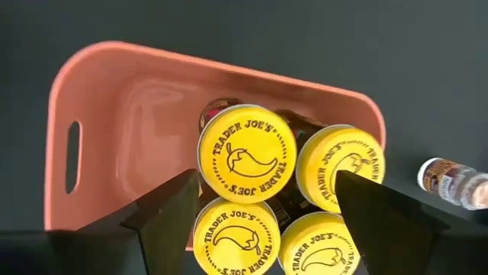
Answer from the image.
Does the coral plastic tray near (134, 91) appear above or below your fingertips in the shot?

above

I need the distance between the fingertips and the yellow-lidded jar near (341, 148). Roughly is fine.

5 centimeters

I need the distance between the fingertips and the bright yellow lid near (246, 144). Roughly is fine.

2 centimeters

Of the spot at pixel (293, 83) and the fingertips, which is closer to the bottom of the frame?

the fingertips

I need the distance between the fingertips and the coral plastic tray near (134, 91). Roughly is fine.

15 centimeters

